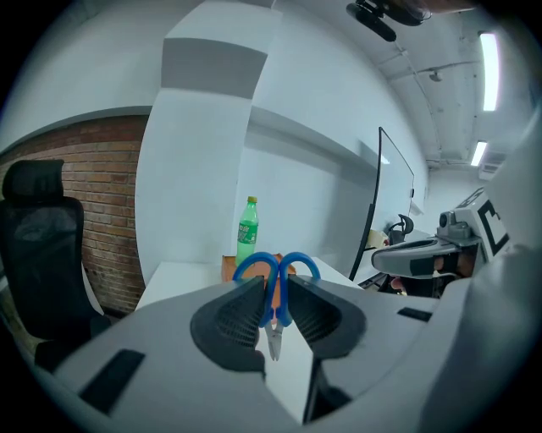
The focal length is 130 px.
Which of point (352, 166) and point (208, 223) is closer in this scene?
point (208, 223)

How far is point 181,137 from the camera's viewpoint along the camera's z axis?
1.215 ft

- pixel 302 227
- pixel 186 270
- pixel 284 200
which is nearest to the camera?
pixel 186 270

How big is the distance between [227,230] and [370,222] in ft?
2.800

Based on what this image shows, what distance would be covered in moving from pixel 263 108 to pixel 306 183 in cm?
51.1

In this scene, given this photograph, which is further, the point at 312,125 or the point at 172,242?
the point at 312,125

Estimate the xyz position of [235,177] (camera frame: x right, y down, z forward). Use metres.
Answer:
(-0.145, -0.146, 0.477)

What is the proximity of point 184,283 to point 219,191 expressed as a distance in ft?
1.154

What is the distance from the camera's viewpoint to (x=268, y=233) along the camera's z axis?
790 mm

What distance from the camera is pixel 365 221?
3.995 ft

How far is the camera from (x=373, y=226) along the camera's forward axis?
751 millimetres

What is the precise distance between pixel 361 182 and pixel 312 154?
64.5 centimetres

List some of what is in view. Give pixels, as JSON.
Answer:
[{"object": "scissors", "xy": [275, 291]}]

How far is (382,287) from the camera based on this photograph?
83.2 centimetres

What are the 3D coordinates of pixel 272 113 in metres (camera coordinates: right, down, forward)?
(0.000, -0.480, 0.513)

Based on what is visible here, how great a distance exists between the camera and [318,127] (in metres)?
0.602

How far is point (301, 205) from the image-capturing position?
0.844 metres

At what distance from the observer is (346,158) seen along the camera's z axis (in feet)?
2.896
